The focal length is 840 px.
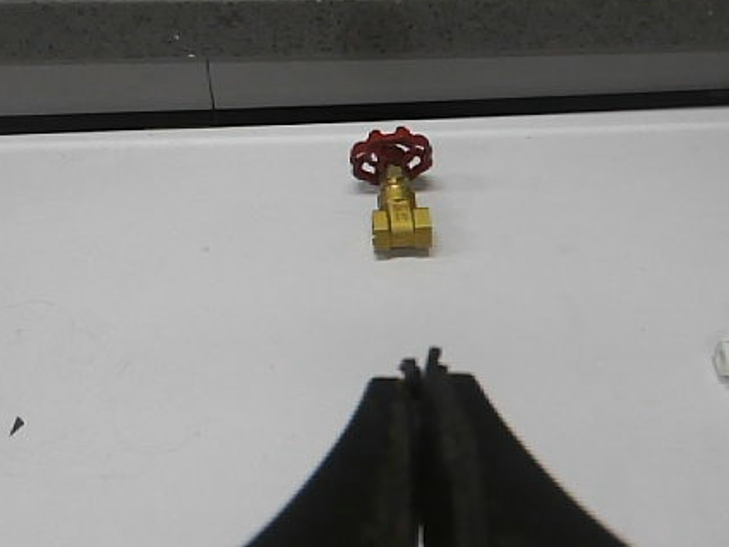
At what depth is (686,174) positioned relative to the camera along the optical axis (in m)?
0.55

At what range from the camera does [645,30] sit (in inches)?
21.43

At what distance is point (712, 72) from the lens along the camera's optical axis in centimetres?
59.3

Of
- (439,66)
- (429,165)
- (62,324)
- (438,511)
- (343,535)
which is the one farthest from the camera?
(439,66)

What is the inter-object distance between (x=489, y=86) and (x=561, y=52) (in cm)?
5.8

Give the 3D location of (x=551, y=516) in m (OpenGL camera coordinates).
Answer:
(0.018, -0.024, -0.082)

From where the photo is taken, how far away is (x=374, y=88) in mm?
584

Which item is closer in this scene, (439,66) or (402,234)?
(402,234)

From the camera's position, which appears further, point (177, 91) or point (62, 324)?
point (177, 91)

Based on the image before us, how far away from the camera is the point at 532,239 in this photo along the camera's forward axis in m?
0.51

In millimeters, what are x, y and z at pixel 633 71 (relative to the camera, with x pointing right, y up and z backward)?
(192, 145, -587)

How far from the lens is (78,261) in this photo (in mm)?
498

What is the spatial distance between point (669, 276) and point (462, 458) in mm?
426

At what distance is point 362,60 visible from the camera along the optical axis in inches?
22.11

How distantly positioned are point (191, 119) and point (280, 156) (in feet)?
0.25

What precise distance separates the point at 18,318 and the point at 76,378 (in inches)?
2.25

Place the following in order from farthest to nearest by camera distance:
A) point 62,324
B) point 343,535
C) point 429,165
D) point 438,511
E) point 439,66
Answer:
point 439,66, point 429,165, point 62,324, point 438,511, point 343,535

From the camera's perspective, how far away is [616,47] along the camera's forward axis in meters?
0.56

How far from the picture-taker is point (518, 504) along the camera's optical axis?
0.09 meters

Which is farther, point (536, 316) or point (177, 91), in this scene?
point (177, 91)

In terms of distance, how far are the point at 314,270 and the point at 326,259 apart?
0.034 ft

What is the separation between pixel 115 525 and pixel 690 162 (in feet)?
1.36

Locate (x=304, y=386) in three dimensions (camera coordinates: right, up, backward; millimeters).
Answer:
(-30, -58, -436)
